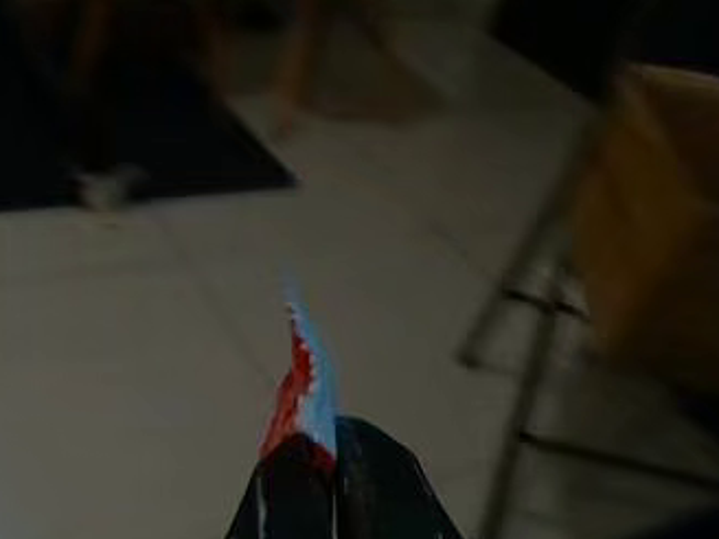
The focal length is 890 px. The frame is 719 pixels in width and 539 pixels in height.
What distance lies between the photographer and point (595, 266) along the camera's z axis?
3.004ft

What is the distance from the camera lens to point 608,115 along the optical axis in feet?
3.360

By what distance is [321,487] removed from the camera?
0.086 meters

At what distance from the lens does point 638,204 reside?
868mm

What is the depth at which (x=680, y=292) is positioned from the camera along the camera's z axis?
0.814 m

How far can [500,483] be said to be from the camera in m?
1.042
